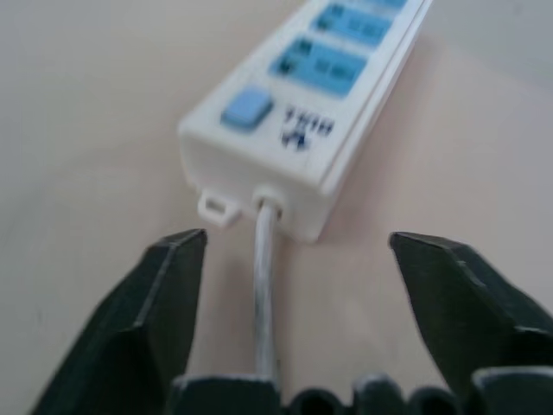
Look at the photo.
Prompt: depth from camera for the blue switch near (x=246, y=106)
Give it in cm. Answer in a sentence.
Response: Relative to the camera, the blue switch near (x=246, y=106) sits at a depth of 12.2 centimetres.

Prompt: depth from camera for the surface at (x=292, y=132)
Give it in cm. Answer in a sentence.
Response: Relative to the camera, the surface at (x=292, y=132) sits at a depth of 12.1 centimetres.

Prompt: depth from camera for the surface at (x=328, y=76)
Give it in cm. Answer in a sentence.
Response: Relative to the camera, the surface at (x=328, y=76) sits at a depth of 14.0 centimetres.

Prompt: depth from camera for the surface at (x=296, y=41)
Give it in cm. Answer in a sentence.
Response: Relative to the camera, the surface at (x=296, y=41) sits at a depth of 15.2 centimetres.

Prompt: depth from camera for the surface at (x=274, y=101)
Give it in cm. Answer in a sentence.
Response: Relative to the camera, the surface at (x=274, y=101) sits at a depth of 12.9 centimetres.

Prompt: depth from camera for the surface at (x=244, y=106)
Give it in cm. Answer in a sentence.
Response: Relative to the camera, the surface at (x=244, y=106) sits at a depth of 12.2 centimetres.

